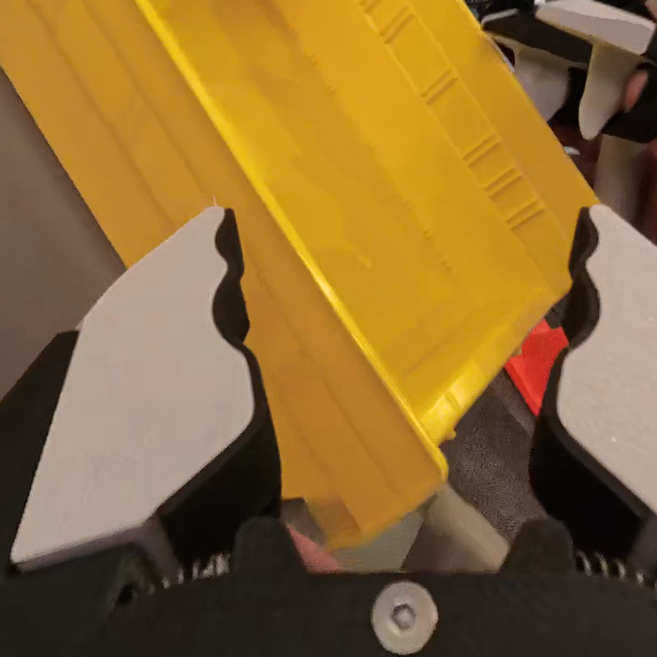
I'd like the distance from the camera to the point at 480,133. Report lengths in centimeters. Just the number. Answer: 29.4
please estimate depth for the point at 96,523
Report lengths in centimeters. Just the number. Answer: 6.9
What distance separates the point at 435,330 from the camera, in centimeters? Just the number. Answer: 30.8
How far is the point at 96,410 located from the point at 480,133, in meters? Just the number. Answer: 0.277
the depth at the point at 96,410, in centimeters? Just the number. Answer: 8.1
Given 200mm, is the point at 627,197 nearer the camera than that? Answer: no
